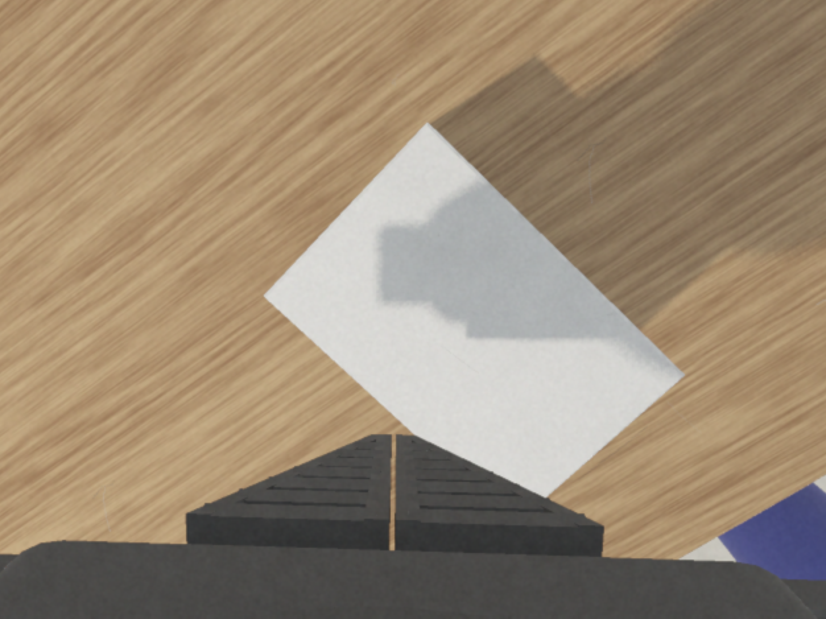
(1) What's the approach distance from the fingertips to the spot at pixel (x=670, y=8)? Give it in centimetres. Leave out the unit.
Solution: 12.5
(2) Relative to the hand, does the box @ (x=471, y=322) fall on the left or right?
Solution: right
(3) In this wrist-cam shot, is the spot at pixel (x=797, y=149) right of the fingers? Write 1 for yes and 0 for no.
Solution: 1
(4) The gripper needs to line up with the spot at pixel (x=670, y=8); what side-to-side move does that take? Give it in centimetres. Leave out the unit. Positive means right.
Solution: 9.8
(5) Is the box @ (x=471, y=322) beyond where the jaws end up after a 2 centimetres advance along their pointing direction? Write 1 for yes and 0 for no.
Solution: 1
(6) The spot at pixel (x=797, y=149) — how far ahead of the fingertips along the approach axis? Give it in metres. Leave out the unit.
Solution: 0.126
